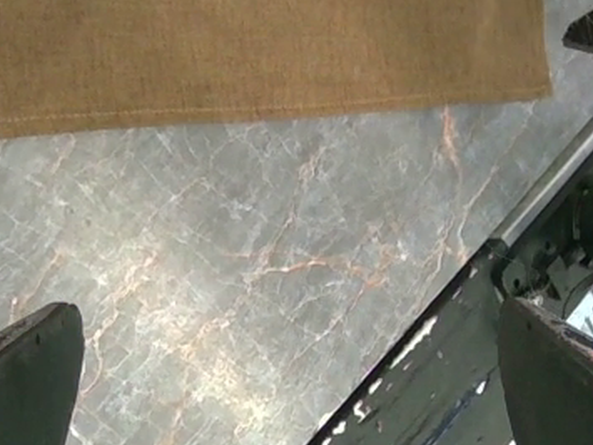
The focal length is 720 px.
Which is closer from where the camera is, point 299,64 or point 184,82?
point 184,82

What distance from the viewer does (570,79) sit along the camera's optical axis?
53.1 cm

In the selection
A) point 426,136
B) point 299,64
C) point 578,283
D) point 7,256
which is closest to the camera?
point 7,256

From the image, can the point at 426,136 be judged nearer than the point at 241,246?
No

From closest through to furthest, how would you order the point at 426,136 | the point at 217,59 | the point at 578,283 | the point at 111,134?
the point at 111,134, the point at 217,59, the point at 426,136, the point at 578,283

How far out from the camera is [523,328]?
0.13 m

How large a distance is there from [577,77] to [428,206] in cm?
17.5

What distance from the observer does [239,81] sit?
1.275ft

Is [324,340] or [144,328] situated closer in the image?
[144,328]

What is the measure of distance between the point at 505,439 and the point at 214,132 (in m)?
0.29

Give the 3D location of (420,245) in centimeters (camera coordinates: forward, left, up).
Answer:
(45.6, -7.8, -1.4)

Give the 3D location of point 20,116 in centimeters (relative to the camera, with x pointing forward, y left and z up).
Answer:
(33.1, 12.7, 4.9)

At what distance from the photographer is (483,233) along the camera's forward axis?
484 millimetres

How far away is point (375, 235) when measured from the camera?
43.7 centimetres

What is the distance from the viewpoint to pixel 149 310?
14.32 inches

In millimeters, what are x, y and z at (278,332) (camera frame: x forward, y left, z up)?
(402, 10, -61)

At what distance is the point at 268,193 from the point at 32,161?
125 mm

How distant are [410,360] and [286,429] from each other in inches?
3.68

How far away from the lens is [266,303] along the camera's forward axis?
0.40m

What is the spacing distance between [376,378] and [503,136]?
0.19 m

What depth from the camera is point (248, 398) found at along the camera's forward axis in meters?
0.39

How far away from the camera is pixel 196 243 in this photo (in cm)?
37.7

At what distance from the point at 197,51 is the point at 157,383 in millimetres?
172
